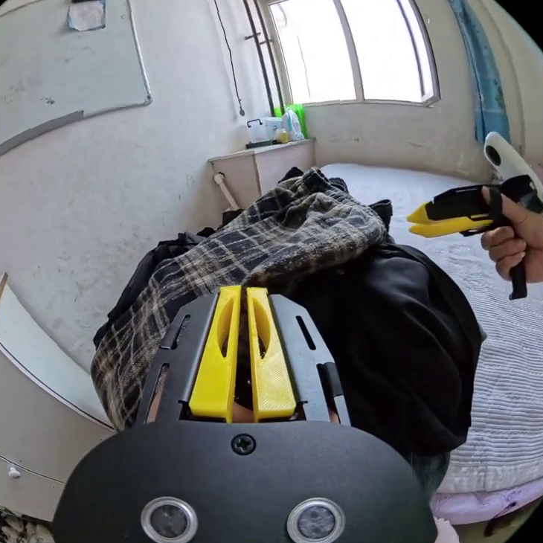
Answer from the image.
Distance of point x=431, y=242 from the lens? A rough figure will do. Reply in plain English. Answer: Close to 619 millimeters.
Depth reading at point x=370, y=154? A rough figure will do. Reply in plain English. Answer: Point x=370, y=154 sits about 1753 millimeters away.
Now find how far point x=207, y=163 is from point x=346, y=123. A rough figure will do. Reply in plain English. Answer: About 1404 millimeters apart.
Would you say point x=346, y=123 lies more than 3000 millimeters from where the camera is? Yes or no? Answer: No.
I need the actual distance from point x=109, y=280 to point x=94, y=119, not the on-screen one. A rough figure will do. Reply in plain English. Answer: Approximately 1025 millimeters.
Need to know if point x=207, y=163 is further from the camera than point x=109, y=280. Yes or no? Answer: Yes.
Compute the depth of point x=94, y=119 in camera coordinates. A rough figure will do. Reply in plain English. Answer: Close to 743 millimeters.
